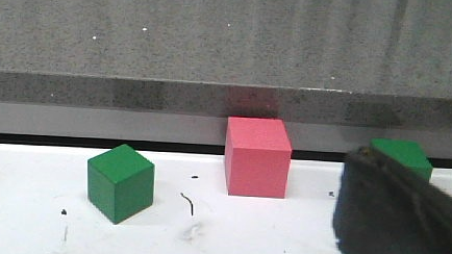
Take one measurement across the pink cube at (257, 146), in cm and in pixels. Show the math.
Real size ≈ 8.0 cm
Edges: (255, 196), (259, 119)
Size in the image = √((259 - 255)² + (196 - 119)²) = 77 px
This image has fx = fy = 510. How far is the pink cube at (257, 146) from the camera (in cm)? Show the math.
Distance from the camera = focal length · real size / size in the image = 510 · 8.0 / 77 = 53.0 cm
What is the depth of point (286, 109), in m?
0.574
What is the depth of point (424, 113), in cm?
56.9
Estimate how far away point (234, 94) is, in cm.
56.8
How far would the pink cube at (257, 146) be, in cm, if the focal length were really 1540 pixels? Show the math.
Distance from the camera = focal length · real size / size in the image = 1540 · 8.0 / 77 = 160.0 cm
